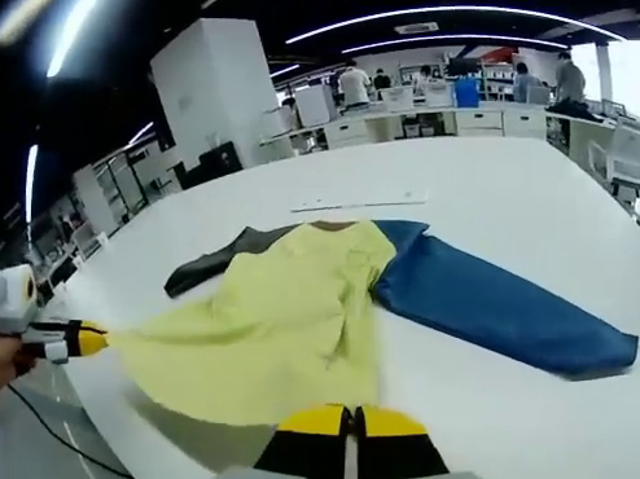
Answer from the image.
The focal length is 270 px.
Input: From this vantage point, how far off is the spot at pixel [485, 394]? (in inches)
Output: about 6.4 inches
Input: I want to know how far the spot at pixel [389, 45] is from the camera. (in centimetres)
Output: about 510.1 centimetres
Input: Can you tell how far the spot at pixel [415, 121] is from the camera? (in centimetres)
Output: about 427.1 centimetres
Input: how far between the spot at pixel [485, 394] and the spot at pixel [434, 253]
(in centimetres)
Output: about 20.1 centimetres
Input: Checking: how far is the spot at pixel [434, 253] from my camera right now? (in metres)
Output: about 0.332 metres
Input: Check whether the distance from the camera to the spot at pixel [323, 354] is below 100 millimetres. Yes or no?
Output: no
